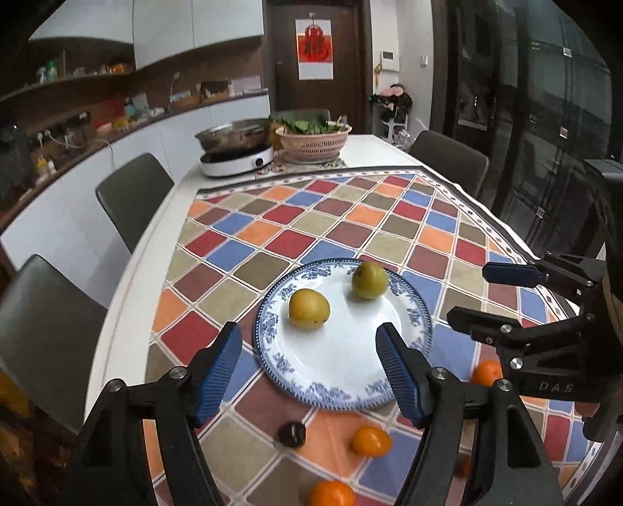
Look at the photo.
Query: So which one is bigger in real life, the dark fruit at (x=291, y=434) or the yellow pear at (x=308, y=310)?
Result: the yellow pear
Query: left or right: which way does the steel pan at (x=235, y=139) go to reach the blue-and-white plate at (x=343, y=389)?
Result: right
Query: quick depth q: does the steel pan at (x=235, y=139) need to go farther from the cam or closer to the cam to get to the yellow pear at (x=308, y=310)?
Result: closer
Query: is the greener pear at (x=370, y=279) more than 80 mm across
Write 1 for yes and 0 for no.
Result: 0
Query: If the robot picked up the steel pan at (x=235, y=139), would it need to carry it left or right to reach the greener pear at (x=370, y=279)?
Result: right
